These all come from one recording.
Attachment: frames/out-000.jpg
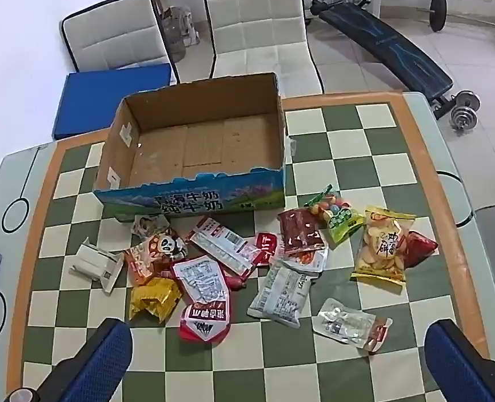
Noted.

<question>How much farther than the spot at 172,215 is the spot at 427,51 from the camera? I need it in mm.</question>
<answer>1257</answer>
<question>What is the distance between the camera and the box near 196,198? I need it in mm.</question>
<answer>576</answer>
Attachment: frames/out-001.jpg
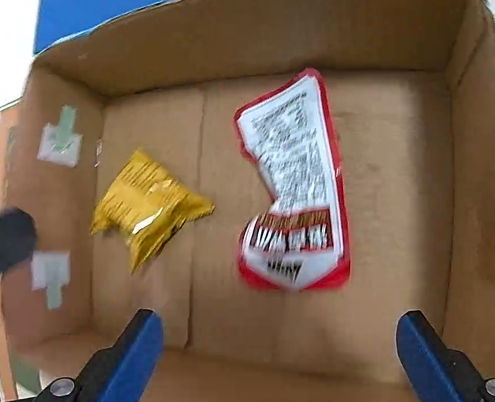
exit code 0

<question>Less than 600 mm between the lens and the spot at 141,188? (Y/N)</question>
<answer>Y</answer>
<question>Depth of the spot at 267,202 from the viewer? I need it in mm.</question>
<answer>275</answer>
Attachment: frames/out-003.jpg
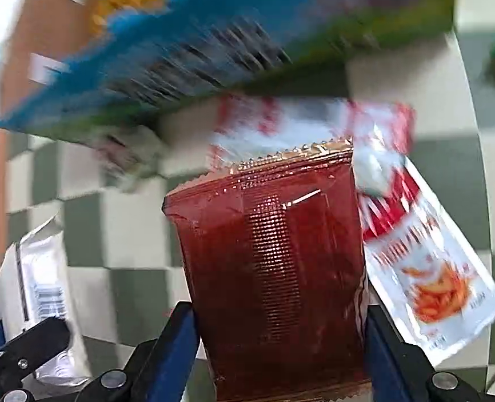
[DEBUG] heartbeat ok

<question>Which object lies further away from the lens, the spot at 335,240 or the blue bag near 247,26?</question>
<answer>blue bag near 247,26</answer>
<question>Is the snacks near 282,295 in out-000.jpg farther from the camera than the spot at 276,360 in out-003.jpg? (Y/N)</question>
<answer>Y</answer>
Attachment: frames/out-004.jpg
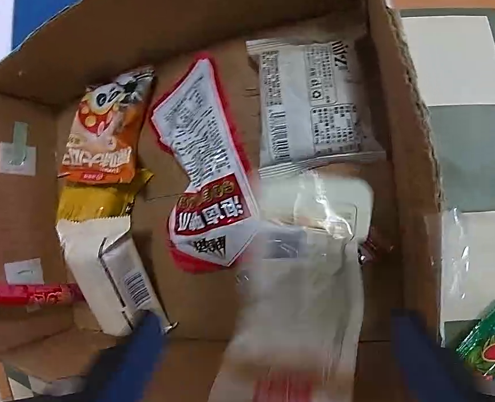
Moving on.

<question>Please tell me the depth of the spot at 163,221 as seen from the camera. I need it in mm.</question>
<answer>273</answer>
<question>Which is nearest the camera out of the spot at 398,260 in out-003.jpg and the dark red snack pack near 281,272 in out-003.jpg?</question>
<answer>dark red snack pack near 281,272 in out-003.jpg</answer>
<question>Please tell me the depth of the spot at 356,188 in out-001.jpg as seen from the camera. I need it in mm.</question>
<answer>251</answer>
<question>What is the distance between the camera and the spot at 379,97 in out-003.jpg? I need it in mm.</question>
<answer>200</answer>
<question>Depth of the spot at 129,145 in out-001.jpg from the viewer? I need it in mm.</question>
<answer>334</answer>
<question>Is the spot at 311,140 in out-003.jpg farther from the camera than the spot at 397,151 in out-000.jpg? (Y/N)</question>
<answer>N</answer>
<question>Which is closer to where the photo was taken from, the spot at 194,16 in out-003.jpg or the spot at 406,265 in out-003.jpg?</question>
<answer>spot at 194,16 in out-003.jpg</answer>
